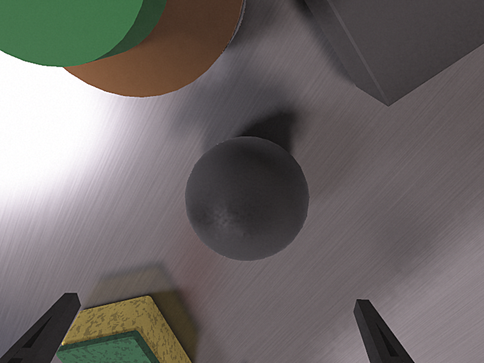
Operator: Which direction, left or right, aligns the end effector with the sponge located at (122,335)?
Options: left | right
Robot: left
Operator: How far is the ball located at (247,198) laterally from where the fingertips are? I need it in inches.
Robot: right by 0.4 inches
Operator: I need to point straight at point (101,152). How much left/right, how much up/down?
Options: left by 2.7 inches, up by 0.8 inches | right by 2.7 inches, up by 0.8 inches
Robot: left by 2.7 inches, up by 0.8 inches
